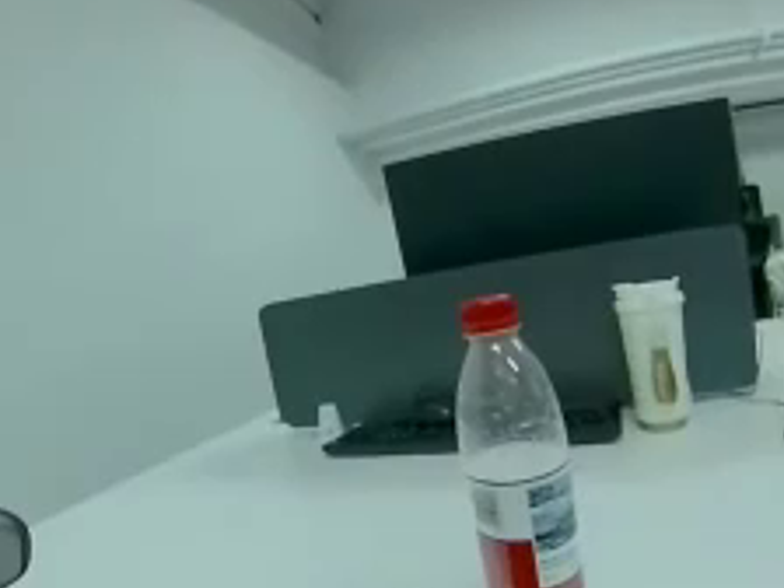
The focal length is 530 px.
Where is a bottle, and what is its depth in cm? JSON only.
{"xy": [519, 467], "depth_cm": 29.2}
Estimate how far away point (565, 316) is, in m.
0.784
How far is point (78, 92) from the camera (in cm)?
153.8
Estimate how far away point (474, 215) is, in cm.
92.6
